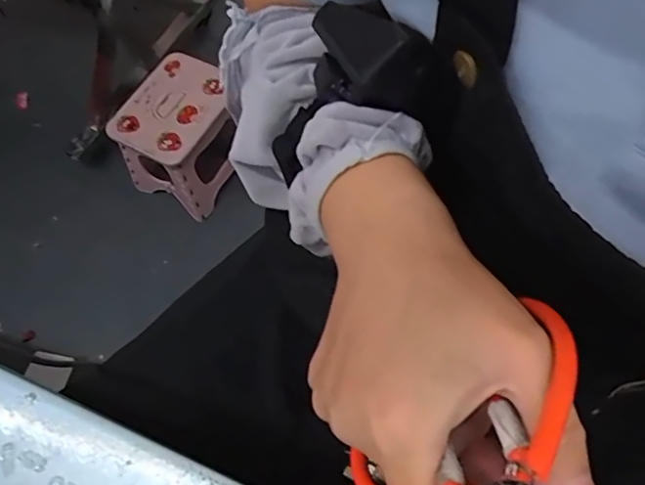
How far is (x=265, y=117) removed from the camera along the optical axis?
27.2cm

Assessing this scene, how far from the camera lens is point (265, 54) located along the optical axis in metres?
0.286

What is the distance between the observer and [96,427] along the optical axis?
22.1 cm

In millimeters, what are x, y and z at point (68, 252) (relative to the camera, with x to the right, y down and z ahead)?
(-498, 20, 1070)

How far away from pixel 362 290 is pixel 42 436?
0.143 meters

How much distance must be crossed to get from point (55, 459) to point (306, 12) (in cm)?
24.0

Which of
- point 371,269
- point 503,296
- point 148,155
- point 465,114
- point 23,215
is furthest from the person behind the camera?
point 23,215

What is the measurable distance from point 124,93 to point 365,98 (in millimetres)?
1043

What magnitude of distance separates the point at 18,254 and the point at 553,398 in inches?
44.15

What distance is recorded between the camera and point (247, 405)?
0.457m

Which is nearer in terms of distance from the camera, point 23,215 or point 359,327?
point 359,327

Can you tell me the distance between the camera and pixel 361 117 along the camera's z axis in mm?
237

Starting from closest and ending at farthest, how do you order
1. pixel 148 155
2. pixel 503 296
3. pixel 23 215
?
pixel 503 296, pixel 148 155, pixel 23 215

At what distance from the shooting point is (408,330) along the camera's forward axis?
0.183 metres

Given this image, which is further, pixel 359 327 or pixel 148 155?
pixel 148 155

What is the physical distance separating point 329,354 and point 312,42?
0.515 feet

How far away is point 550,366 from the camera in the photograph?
169mm

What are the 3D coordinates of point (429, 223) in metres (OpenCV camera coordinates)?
(0.041, -0.007, 0.209)

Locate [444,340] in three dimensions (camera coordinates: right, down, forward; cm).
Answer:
(4.0, 3.2, 17.8)

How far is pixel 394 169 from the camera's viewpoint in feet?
0.754

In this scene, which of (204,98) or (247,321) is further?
(204,98)

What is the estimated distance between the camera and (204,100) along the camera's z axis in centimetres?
100.7

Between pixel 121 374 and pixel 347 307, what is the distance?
351mm
